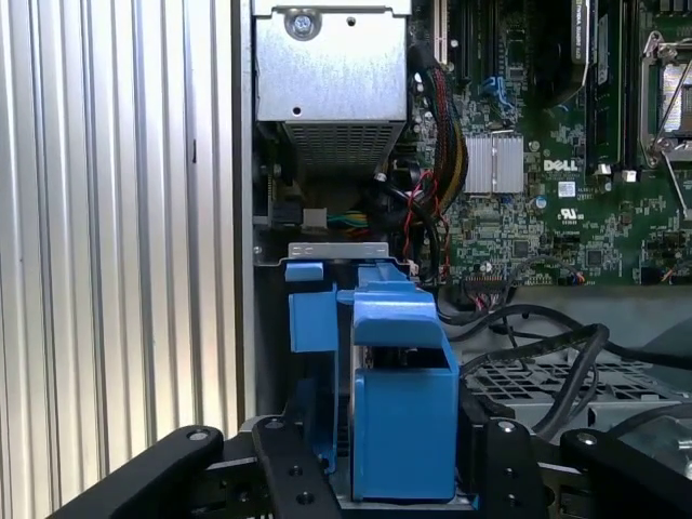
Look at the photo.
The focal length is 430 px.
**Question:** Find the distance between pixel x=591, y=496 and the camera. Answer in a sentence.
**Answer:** Relative to the camera, pixel x=591, y=496 sits at a depth of 100 millimetres.

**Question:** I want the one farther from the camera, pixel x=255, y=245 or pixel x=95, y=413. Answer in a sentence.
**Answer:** For pixel x=255, y=245 versus pixel x=95, y=413, the deeper object is pixel x=95, y=413.

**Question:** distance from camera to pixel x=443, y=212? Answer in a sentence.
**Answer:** Pixel x=443, y=212 appears at a camera distance of 272 millimetres.

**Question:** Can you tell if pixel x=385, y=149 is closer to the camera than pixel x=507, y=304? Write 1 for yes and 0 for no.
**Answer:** 1

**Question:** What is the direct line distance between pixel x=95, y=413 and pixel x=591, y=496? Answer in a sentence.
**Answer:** Pixel x=591, y=496 lies at a distance from pixel x=95, y=413 of about 357 millimetres.

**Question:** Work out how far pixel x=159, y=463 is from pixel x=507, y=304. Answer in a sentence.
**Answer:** Taking depth into account, pixel x=159, y=463 and pixel x=507, y=304 are 295 millimetres apart.

